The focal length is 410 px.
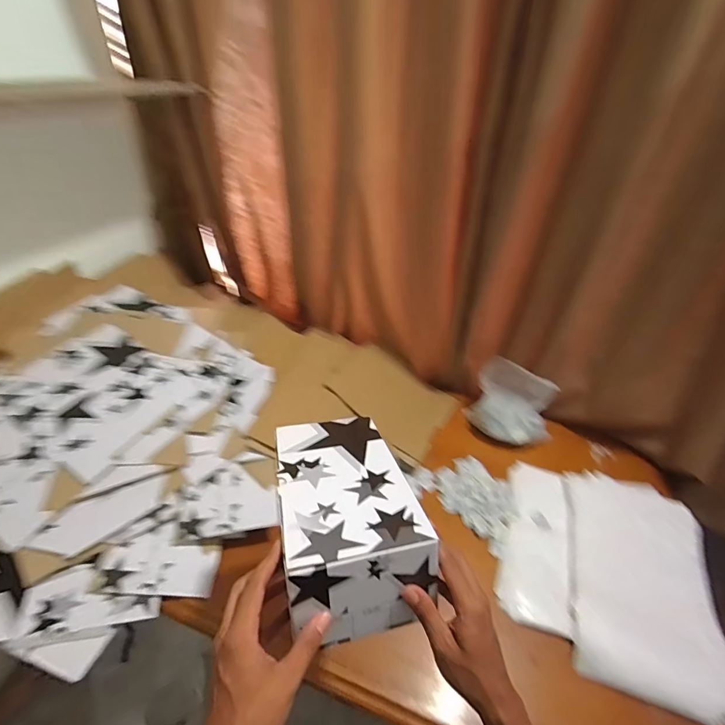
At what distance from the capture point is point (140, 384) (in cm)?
97.2

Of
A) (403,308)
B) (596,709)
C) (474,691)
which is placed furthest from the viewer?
(403,308)

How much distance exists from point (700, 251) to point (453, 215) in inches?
21.22

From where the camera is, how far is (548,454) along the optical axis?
43.54 inches

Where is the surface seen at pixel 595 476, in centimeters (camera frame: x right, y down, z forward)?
(58.0, 28.2, 98.5)

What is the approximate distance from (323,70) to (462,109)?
29.7 centimetres

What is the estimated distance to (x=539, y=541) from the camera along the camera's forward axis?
2.837 feet

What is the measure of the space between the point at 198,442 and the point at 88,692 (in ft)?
3.279

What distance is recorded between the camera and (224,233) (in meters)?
1.247

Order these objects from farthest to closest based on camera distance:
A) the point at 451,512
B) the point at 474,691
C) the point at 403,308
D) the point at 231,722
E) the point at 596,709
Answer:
the point at 403,308 > the point at 451,512 > the point at 596,709 > the point at 474,691 > the point at 231,722

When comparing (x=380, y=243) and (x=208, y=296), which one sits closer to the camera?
(x=380, y=243)

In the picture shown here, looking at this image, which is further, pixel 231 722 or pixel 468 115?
pixel 468 115

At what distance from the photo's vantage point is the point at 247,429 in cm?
96.9

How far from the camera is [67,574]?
77.2cm

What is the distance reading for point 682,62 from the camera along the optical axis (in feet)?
2.090

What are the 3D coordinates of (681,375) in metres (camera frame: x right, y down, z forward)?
(0.875, 0.035, 1.070)

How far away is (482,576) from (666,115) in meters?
0.906

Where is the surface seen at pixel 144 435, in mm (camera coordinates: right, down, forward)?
(-456, 154, 898)

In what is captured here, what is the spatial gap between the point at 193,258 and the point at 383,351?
28.53 inches

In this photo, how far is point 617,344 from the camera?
1177mm

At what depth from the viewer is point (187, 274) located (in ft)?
4.658

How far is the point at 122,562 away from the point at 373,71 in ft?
3.381
